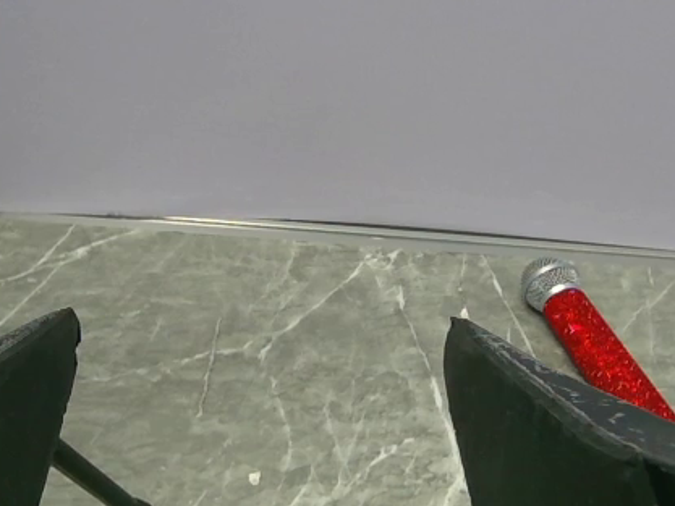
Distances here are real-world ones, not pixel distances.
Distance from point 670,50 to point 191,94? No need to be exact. The straight-line distance between point 191,94 and point 670,50 is 17 in.
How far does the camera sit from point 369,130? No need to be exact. Along the camera's viewing axis, point 369,130 is 25 in out.
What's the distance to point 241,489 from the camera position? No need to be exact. Point 241,489 lies at roughly 17 in from the camera.
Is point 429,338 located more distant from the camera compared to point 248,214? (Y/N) N.
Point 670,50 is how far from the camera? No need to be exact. The distance from the camera to point 670,50 is 23 in.
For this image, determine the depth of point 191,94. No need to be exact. From where the picture was taken, point 191,94 is about 23 in away.
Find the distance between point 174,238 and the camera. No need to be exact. The camera sees point 174,238 at a depth of 25 in.
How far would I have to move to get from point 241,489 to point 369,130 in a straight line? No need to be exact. A string stretched from point 241,489 to point 369,130 would measure 14 in.
